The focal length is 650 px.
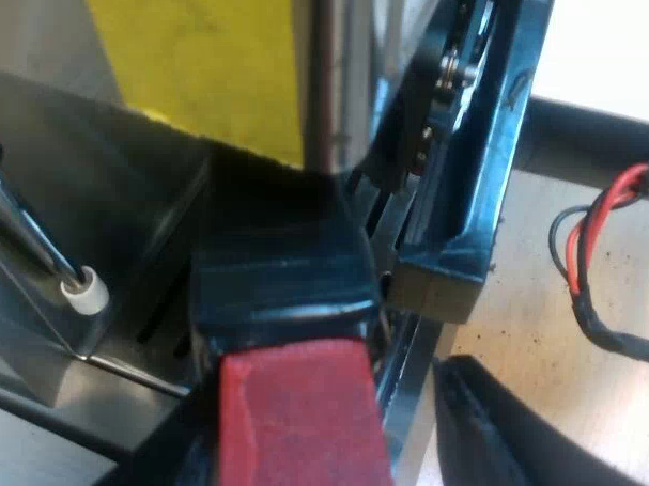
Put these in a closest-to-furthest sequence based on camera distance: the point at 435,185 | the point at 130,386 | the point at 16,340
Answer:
the point at 435,185 → the point at 16,340 → the point at 130,386

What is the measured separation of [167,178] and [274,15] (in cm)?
22.2

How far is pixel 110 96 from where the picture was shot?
83mm

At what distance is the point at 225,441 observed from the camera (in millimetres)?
81

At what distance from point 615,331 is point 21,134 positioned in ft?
0.91

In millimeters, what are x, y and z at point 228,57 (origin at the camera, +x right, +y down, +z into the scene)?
(-10, -19, 69)

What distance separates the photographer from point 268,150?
0.08 meters

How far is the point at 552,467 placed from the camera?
7.8 cm

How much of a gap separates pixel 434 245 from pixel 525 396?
0.637ft

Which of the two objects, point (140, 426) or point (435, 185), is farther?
point (140, 426)

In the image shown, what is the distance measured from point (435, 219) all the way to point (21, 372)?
162mm

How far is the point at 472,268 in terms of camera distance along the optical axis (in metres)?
0.13

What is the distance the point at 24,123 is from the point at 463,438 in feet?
0.49

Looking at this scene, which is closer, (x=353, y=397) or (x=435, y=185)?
(x=353, y=397)

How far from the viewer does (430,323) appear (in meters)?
0.26

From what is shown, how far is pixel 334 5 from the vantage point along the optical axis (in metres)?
0.06

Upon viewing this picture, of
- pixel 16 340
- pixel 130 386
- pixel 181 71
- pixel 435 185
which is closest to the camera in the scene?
pixel 181 71

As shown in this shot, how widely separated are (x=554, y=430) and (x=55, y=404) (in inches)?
8.11

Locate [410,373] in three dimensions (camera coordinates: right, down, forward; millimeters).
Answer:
(33, 51, 250)

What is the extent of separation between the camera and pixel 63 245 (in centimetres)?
21.5

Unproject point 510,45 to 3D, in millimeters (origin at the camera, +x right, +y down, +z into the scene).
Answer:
(42, -45, 148)

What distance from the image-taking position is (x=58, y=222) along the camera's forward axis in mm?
211

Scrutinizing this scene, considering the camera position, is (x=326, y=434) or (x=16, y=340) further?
(x=16, y=340)
